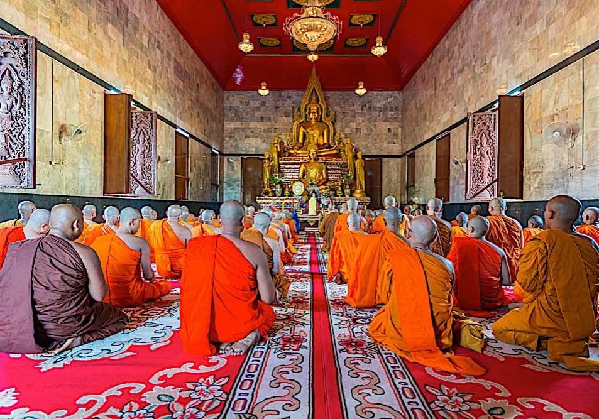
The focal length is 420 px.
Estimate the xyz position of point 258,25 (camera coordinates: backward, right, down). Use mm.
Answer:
(-15625, -1537, -6825)

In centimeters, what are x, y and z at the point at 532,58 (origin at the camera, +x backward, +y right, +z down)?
(-811, 449, -291)

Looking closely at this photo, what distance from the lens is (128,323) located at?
160 inches

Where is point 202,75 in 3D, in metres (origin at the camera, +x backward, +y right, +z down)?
(-15.86, -3.66, -5.06)

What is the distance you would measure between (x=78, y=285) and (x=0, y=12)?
4.69 m

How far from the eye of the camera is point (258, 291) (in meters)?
3.56

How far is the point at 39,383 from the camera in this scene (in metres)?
2.71

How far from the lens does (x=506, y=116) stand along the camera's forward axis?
8.55 meters

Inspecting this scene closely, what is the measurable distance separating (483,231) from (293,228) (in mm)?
7842

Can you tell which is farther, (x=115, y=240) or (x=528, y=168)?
(x=528, y=168)

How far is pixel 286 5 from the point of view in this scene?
557 inches

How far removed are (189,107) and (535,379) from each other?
1348cm

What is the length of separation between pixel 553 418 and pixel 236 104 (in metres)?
18.9

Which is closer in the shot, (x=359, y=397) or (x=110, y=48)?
(x=359, y=397)

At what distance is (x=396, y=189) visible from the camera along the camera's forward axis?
19.2 metres

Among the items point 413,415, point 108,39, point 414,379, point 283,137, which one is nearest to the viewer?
point 413,415

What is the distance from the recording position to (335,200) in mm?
17484

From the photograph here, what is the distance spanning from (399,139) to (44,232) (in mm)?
17339

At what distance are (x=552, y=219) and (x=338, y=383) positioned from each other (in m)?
2.16

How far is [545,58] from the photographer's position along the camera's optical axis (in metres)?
7.69

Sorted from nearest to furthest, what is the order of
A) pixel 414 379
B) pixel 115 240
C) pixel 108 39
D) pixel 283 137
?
pixel 414 379, pixel 115 240, pixel 108 39, pixel 283 137

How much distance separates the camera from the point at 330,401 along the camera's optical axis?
2523 millimetres
